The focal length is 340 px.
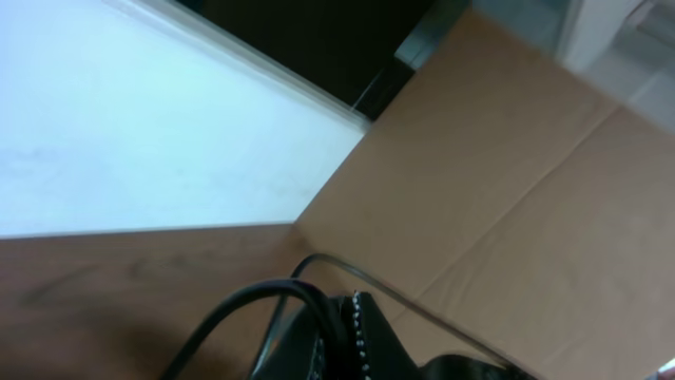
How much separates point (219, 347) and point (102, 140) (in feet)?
1.174

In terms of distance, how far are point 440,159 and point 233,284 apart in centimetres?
56.4

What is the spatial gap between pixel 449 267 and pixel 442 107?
0.403 meters

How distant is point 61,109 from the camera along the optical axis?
1.294 feet

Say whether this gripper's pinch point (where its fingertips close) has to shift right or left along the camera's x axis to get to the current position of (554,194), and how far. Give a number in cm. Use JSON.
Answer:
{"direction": "right", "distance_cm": 47.5}

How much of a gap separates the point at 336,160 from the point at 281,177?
19.8 cm

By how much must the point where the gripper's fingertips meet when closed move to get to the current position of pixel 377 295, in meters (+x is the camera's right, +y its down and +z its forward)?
(0.103, 0.255, 0.853)

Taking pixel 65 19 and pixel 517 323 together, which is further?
pixel 517 323

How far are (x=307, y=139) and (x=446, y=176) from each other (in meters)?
0.358

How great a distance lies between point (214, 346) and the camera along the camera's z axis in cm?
54.9

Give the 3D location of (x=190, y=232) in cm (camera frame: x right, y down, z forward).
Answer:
(-31.5, 8.8, 71.8)

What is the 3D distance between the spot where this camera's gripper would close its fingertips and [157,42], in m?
0.444

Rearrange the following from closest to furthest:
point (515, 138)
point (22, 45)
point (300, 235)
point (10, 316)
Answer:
point (22, 45), point (10, 316), point (515, 138), point (300, 235)

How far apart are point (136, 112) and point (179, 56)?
0.097 m

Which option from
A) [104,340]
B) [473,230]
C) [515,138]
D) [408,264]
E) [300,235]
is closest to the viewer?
[104,340]

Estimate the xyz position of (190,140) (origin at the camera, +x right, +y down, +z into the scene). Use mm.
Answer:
(-245, -81, 558)

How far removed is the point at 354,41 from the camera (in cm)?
79.6

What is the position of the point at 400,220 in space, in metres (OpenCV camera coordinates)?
(0.161, 0.079, 0.920)

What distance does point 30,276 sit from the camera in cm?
44.2

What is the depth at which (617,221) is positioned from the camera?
70.6 cm

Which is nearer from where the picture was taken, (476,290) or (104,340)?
(104,340)

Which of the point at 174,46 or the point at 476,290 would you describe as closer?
the point at 174,46

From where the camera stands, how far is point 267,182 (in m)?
0.807

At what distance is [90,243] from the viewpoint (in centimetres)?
53.8

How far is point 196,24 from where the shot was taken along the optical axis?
44.9cm

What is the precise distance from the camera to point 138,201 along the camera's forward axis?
0.578 meters

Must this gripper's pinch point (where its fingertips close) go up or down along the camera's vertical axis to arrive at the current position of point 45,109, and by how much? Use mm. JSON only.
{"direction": "up", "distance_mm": 126}
